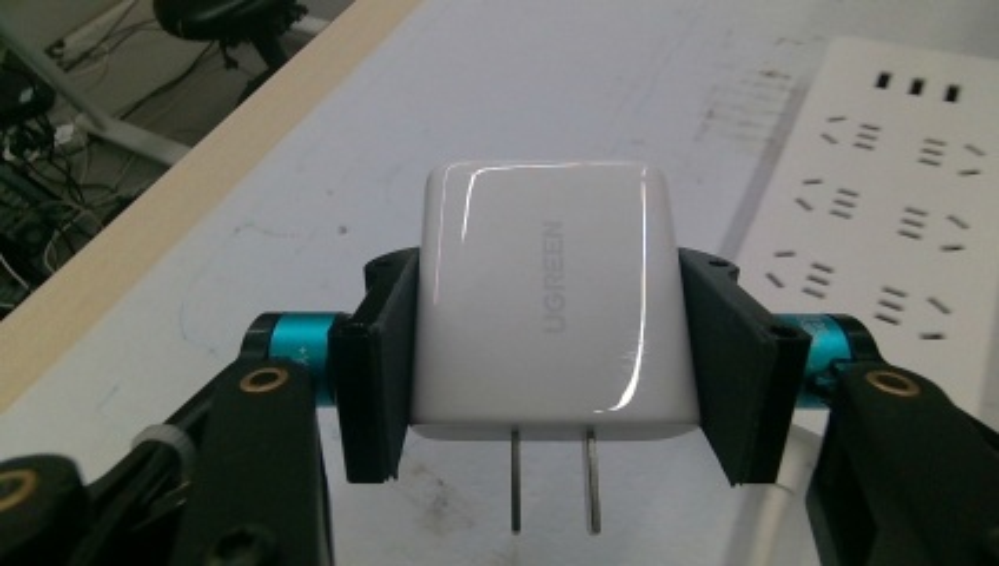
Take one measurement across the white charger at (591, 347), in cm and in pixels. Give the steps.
True span: about 4.9 cm
Endpoints: (418, 347), (689, 347)
Span in the image = 689 - 418 = 271 px
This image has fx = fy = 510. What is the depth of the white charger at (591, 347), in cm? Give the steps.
Depth = focal length * true span / span in the image = 510 * 4.9 / 271 = 9.2 cm
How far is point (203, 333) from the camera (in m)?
0.27
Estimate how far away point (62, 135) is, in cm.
146.9
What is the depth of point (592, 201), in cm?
10.0
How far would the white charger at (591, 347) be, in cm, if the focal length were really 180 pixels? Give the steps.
Depth = focal length * true span / span in the image = 180 * 4.9 / 271 = 3.3 cm
